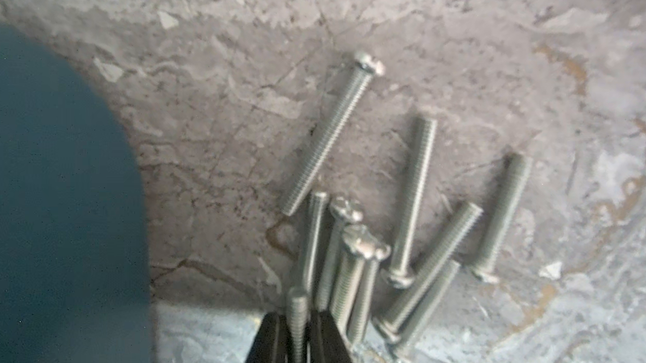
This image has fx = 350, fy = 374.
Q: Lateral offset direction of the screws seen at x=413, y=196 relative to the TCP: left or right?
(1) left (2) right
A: (2) right
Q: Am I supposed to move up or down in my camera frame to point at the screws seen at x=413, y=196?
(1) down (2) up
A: (2) up
